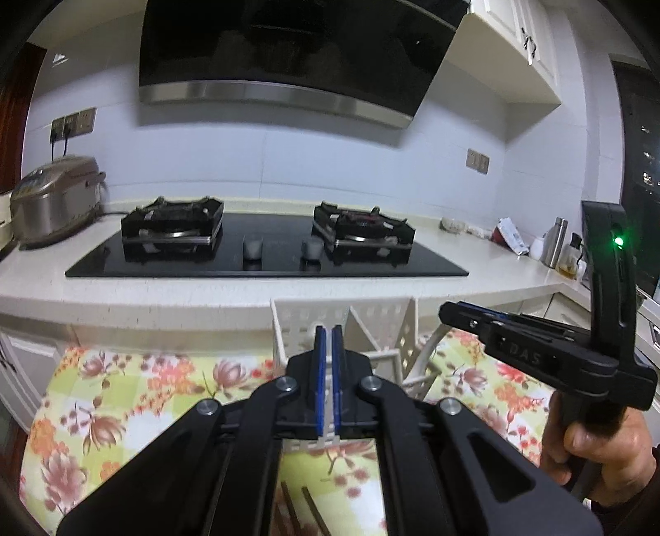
Is the separation between the spot at (349, 248) and the camera under 80 centimeters? (Y/N) Y
I want to know how far the spot at (374, 283) is from the camera. From the viewpoint of this photo, the spot at (374, 283) is 40.6 centimeters away.
The spot at (404, 81) and the spot at (404, 177): how much farther off is the second one? With the spot at (404, 81) set to zero depth, the spot at (404, 177) sits at 33.0 centimeters.
Give the range difference of the spot at (365, 130) relative to the spot at (380, 302). The camera's distance to the spot at (365, 130) is greater than its distance to the spot at (380, 302) by 57.0 centimeters.
Distance, the spot at (349, 248) to the spot at (374, 283)? Going straight from the spot at (349, 248) to the spot at (374, 283) covers 16.8 centimeters.
How far from the camera would you say the spot at (216, 350) is? The distance from the camera to the spot at (216, 350) is 32.6 centimeters.
Kindly provide the distance between the spot at (380, 302) and the spot at (404, 177). distance from the spot at (380, 302) to the spot at (404, 177) is roughly 84.6 centimeters
If you stretched a string from the spot at (216, 350) straight to the spot at (404, 81), how long would it be? Between the spot at (216, 350) and the spot at (404, 81), the distance is 87.8 centimeters.
